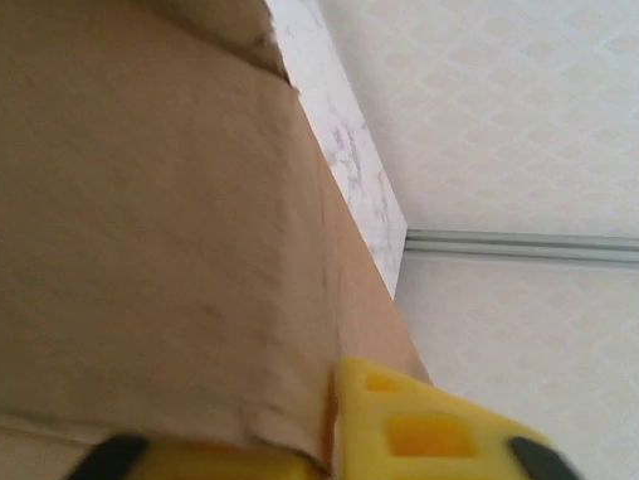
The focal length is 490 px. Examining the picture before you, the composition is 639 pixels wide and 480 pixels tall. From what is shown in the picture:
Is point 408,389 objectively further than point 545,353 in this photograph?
No

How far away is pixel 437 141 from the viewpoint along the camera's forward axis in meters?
0.624

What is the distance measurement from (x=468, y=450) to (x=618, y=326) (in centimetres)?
73.9

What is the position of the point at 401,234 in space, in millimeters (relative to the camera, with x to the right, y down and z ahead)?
(129, -8, 769)

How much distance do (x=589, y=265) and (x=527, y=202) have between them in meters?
0.148

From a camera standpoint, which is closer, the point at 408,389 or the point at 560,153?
the point at 408,389

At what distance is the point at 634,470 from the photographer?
1.960ft

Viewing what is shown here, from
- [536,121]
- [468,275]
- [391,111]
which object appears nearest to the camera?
[536,121]

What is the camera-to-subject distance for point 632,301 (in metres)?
0.689

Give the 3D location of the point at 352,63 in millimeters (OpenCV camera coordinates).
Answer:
(37, -192, 532)

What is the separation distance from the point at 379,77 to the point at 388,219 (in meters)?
0.212

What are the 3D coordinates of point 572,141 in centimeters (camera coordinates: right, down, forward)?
(29.3, -11.3, 56.0)

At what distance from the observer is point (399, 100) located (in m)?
0.576

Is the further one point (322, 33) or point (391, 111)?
point (391, 111)

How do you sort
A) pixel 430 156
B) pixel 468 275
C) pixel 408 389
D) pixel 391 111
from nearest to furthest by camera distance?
pixel 408 389 → pixel 391 111 → pixel 430 156 → pixel 468 275

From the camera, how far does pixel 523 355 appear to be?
70.6 cm

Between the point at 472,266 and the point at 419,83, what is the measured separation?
36.3 cm

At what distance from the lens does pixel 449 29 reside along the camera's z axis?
0.471 metres

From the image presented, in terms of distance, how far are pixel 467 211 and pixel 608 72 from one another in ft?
1.030

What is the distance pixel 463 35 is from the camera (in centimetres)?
47.2

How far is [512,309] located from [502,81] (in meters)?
0.373

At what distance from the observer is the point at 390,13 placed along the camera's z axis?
47.3cm

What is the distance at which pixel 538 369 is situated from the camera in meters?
0.689
